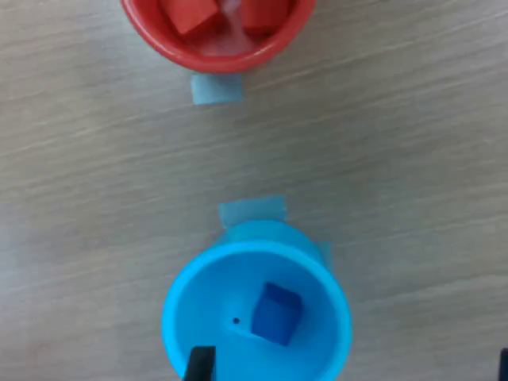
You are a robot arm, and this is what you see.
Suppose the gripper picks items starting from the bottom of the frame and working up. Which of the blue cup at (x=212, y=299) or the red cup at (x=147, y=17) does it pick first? The blue cup.
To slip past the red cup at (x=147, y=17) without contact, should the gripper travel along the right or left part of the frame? Right.
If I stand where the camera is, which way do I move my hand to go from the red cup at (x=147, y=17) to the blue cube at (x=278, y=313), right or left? Right.
